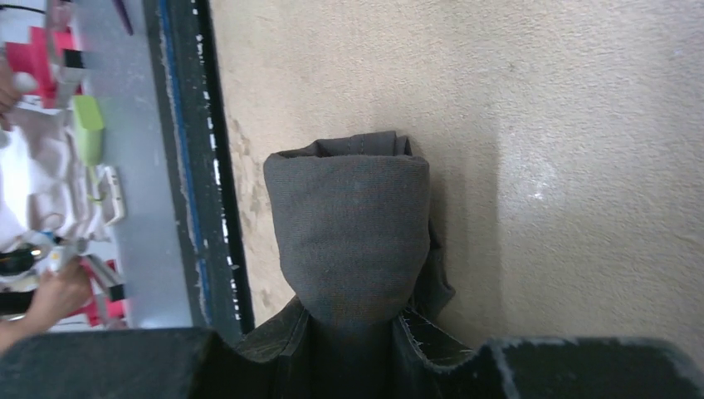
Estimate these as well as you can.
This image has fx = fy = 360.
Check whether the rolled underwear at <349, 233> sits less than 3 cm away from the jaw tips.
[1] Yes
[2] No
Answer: [2] No
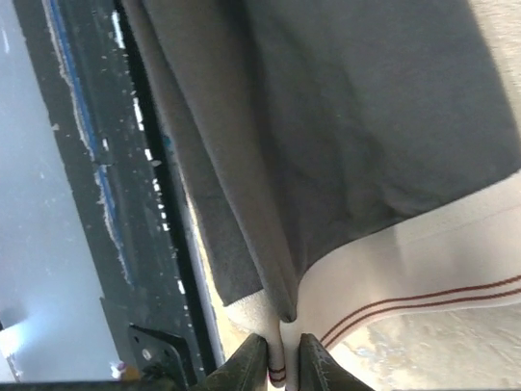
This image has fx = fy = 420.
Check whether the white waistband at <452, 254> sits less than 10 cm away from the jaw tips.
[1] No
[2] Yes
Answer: [2] Yes
